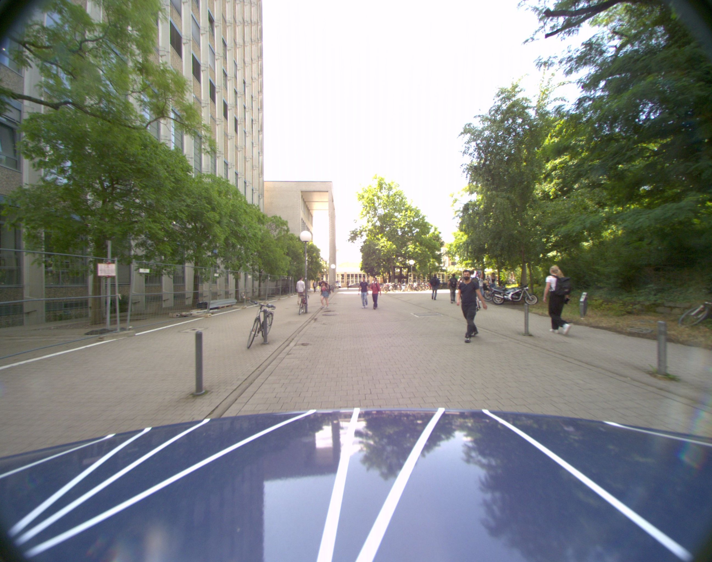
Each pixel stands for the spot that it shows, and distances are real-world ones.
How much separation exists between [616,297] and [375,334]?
28.7 ft

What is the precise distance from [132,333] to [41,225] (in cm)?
363

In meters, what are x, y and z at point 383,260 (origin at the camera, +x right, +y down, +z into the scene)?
(4.97, -4.34, 47.00)

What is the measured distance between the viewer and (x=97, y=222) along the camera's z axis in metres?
8.38

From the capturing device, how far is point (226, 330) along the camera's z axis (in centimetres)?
825

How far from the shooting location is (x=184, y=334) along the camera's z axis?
7618 millimetres

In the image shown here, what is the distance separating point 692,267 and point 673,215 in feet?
14.3

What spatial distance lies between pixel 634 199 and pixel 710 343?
5.04 m

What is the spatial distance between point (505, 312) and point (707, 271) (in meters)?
5.48

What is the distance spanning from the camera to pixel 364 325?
9.30 m

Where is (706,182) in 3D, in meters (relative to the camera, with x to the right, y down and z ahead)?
(8.58, -2.48, 6.14)

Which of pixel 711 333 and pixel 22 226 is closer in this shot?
pixel 711 333

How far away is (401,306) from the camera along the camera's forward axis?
15.1m

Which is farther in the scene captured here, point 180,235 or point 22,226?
point 180,235

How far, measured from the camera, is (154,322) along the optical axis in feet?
31.0

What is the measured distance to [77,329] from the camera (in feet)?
27.7

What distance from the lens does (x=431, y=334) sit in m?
7.54

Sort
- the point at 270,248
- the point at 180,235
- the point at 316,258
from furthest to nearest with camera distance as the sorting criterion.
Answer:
1. the point at 316,258
2. the point at 270,248
3. the point at 180,235

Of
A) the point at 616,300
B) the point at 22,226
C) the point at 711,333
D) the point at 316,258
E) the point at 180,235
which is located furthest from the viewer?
the point at 316,258

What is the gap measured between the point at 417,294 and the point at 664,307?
62.5 ft

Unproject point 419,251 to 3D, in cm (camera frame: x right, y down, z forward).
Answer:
(917, -480, 3676)

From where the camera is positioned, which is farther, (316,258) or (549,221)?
(316,258)

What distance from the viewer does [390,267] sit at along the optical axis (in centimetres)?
4207
